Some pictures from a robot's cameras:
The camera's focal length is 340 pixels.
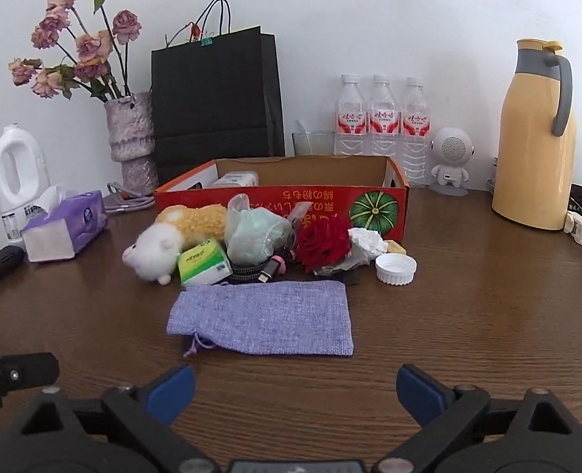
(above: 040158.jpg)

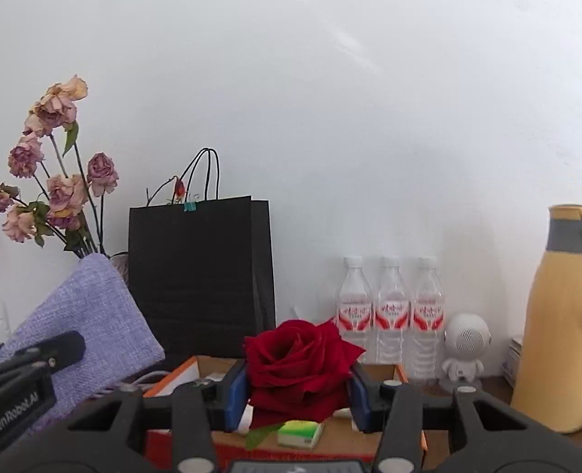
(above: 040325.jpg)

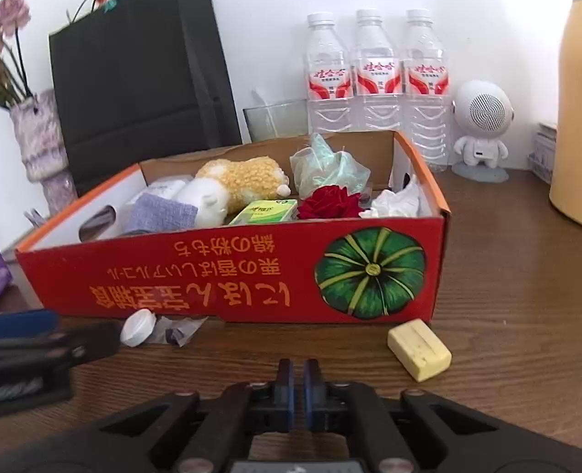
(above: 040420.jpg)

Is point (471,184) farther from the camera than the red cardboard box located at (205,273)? yes
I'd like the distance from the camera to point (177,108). 15.1 inches
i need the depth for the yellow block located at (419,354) 6.0 inches
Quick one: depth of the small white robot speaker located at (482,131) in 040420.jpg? 14.6 inches
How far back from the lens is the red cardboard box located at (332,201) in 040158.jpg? 15.5 inches
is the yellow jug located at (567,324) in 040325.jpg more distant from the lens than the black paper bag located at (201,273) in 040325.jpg no
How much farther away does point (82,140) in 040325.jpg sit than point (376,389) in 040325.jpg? 24.4 inches
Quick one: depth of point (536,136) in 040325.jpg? 20.1 inches
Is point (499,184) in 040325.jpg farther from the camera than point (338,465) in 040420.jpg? yes
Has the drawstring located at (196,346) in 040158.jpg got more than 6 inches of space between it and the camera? yes
